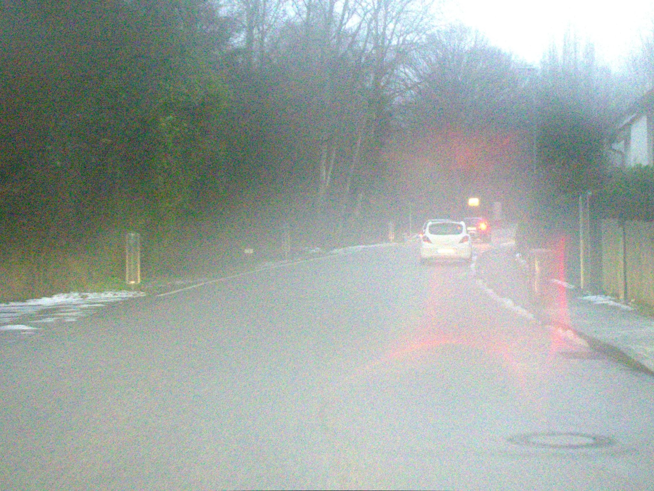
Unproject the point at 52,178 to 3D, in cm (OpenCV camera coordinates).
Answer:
(-526, -127, 2684)

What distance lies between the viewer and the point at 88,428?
10.0 m

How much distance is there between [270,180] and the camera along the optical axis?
6158 centimetres

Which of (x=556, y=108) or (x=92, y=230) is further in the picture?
(x=556, y=108)

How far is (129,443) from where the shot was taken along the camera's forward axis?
941 centimetres

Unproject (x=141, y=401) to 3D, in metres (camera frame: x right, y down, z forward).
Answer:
(-1.54, 1.29, 11.67)

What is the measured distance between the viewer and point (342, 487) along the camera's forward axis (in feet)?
26.3

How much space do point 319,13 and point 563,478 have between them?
72.0 meters

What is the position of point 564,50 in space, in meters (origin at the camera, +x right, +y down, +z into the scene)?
(10.44, -8.47, 61.45)

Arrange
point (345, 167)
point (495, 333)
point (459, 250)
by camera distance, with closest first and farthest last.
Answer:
point (495, 333), point (459, 250), point (345, 167)

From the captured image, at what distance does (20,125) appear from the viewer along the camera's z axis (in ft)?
84.6

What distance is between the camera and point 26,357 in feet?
49.8

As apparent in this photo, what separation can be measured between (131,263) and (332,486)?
24566 mm

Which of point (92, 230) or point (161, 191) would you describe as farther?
point (161, 191)

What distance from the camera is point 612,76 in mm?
60234

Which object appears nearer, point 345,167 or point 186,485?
point 186,485

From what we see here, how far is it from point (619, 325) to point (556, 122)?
39180 millimetres

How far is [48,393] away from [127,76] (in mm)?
15726

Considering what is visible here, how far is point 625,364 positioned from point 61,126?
48.7 feet

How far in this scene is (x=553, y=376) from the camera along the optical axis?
46.0ft

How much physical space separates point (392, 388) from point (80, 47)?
50.5 ft

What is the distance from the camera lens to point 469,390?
12.6 m

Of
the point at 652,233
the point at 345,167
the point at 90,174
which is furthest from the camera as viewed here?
the point at 345,167
